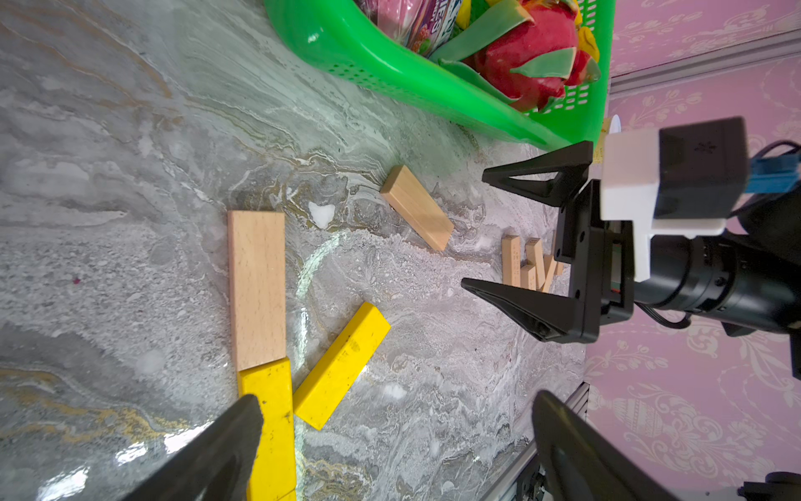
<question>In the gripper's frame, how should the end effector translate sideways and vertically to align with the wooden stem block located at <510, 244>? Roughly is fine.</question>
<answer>Aligning the claw with the wooden stem block located at <510, 244> in the gripper's own frame takes 15 cm right and 8 cm down.</answer>
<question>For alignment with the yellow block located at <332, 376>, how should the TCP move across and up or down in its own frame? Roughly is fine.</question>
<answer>Aligning the claw with the yellow block located at <332, 376> in gripper coordinates takes 5 cm left and 9 cm down.</answer>
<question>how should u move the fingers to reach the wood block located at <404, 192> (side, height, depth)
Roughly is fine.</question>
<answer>Looks like 1 cm right, 2 cm up and 17 cm forward.</answer>
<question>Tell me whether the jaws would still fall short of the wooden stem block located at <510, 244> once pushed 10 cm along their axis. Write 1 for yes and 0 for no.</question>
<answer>1</answer>
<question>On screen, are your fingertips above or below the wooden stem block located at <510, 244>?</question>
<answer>In the shot, the fingertips are below the wooden stem block located at <510, 244>.</answer>
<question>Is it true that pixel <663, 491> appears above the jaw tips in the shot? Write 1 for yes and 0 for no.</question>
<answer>0.</answer>
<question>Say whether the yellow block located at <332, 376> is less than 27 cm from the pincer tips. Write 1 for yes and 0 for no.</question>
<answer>1</answer>
